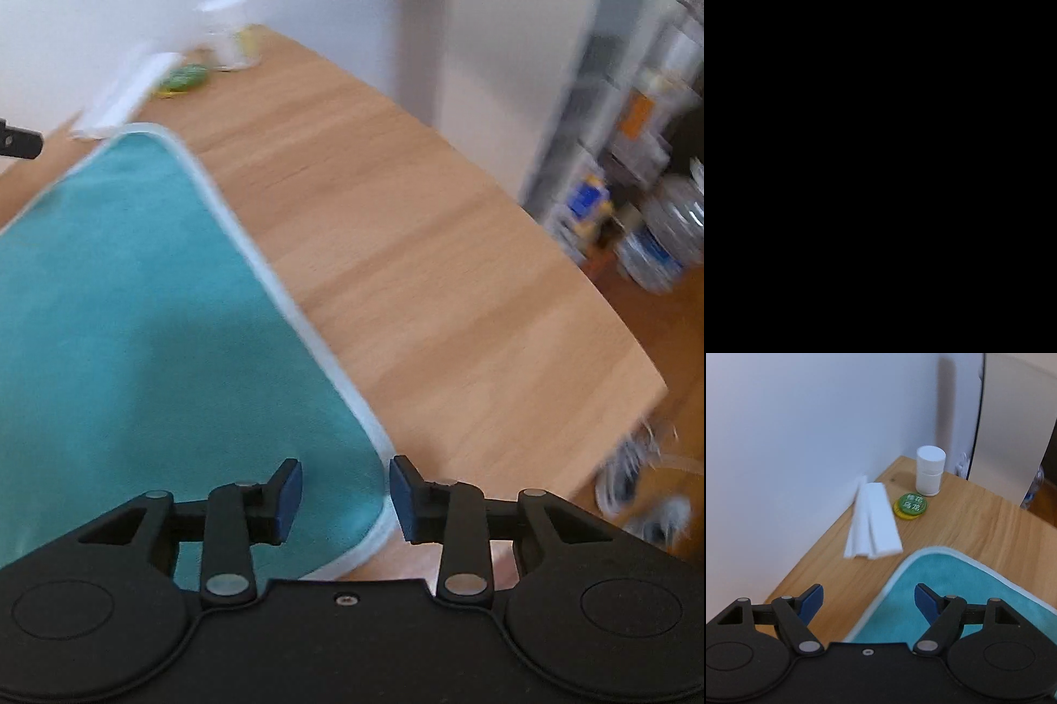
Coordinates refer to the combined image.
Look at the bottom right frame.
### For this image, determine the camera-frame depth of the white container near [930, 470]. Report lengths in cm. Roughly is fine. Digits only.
25

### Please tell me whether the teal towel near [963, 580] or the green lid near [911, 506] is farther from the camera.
green lid

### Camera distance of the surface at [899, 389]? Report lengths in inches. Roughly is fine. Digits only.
10

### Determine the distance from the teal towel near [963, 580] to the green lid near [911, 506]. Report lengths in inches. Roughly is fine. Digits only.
5

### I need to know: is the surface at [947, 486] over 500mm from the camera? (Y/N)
N

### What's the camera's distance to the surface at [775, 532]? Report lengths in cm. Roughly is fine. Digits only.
19

